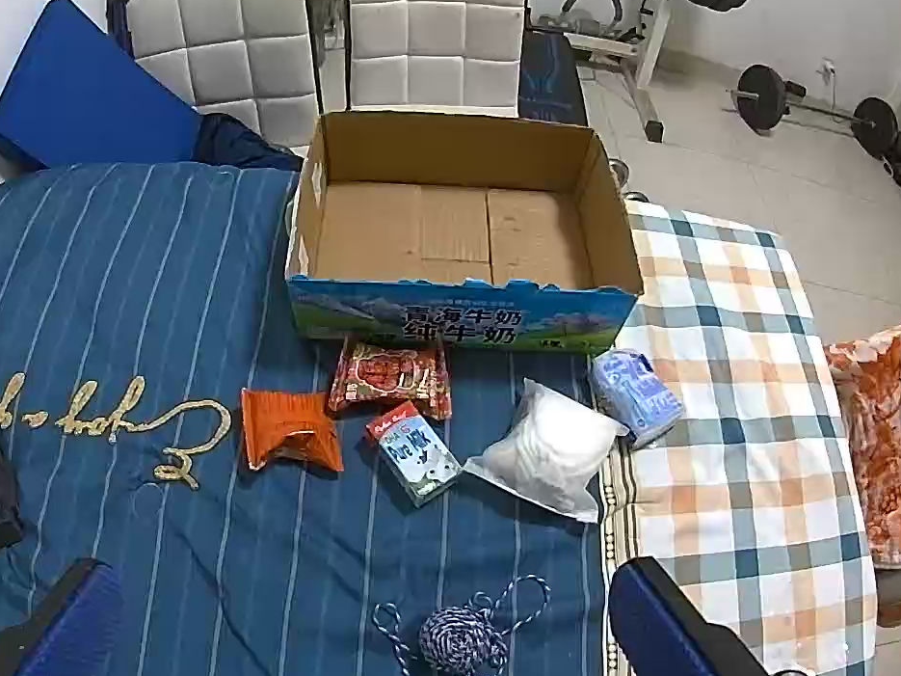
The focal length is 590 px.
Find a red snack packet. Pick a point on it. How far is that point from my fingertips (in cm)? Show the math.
Where the fingertips would meet: pixel (363, 539), depth ≈ 13.1 cm
Red snack packet: pixel (390, 375), depth ≈ 55.6 cm
Ahead = object depth - fingertip depth = 55.6 - 13.1 = 42.5 cm
Right of the fingertips ≈ 2.5 cm
Down from the fingertips ≈ -4.4 cm
Straight-line distance = √(ahead² + right² + down²) = √(42.5² + 2.5² + (-4.4)²) = 42.8 cm
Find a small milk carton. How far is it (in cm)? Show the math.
Pixel: (414, 455)
Edges: (384, 414), (441, 490)
Size in the image = √((441 - 384)² + (490 - 414)²) = 95 px
Physical size ≈ 8.6 cm
Depth = focal length · physical size / size in the image = 590 · 8.6 / 95 = 53.4 cm
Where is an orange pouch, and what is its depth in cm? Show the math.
Pixel: (289, 431)
Edges: (240, 429), (334, 430)
Size in the image = √((334 - 240)² + (430 - 429)²) = 94 px
Physical size ≈ 8.5 cm
Depth = focal length · physical size / size in the image = 590 · 8.5 / 94 = 53.4 cm
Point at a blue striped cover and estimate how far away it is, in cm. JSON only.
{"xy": [128, 349], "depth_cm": 59.8}
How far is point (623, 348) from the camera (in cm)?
57.3
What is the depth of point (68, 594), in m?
0.093
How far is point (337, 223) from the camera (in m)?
0.675
